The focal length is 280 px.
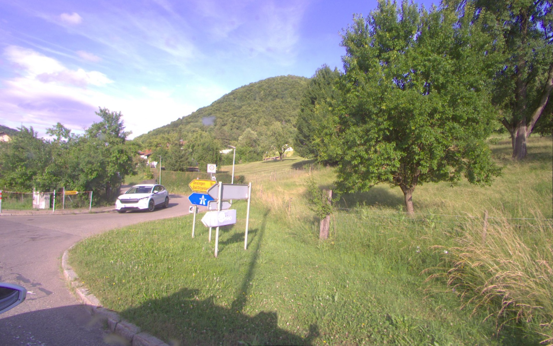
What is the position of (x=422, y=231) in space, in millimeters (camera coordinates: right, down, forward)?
(3773, 1336, 7311)

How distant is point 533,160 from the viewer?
20.0m

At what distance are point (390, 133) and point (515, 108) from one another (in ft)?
67.6

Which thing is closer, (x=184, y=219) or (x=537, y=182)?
(x=184, y=219)

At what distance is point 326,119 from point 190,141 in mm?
59071

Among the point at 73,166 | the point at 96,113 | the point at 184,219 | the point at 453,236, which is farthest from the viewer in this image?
the point at 96,113

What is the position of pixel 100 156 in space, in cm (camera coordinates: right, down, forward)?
(-1119, -134, 1799)

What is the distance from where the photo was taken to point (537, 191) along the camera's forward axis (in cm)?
1309

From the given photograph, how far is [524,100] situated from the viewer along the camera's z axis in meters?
20.8

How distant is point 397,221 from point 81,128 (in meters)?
20.0

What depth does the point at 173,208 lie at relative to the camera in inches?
730

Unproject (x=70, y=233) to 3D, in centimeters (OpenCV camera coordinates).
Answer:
(-635, 162, 870)

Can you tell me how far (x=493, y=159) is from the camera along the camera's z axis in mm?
8968

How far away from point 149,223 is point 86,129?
12908 millimetres

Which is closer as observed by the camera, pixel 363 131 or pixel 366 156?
pixel 366 156

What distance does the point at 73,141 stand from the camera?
722 inches

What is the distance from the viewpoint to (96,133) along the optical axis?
19306mm

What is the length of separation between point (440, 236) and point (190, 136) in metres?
63.1

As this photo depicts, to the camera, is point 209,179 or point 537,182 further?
point 209,179

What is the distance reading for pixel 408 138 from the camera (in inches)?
381

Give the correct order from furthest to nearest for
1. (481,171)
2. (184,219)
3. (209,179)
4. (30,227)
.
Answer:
(209,179)
(184,219)
(30,227)
(481,171)

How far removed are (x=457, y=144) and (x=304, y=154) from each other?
85.2 ft

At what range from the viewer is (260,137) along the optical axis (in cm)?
6334
